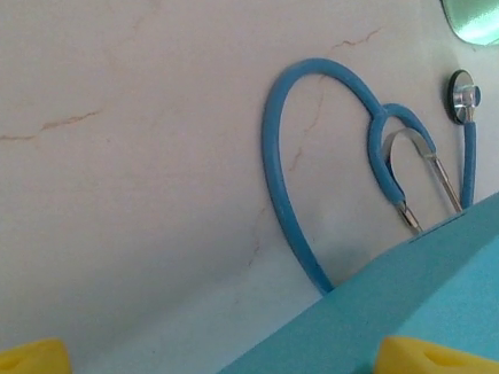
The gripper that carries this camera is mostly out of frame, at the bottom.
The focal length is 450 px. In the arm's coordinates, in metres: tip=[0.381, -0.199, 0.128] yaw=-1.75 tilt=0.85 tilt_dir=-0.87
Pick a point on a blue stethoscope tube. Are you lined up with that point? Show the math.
Blue stethoscope tube: pixel (275, 170)
Where the gripper would land if it went straight down: (64, 319)
Gap right in the picture ≈ 0.109 m
Gap up in the picture ≈ 0.073 m
Picture right, in the arm's axes = (cos(yaw), sin(yaw)) = (cos(-1.75), sin(-1.75)) = (-0.178, -0.984)
Picture up, in the arm's axes = (-sin(yaw), cos(yaw)) = (0.984, -0.178)
Move = gap right × picture right + gap up × picture up = 0.109 × (-0.178, -0.984) + 0.073 × (0.984, -0.178) = (0.052, -0.120) m
Goal = tip + move = (0.381, -0.199) + (0.052, -0.120) = (0.433, -0.319) m
Distance to move = √(0.052² + (-0.120)²) = 0.131 m
Lined up (within 0.02 m)? 0.131 ≥ 0.02, so no
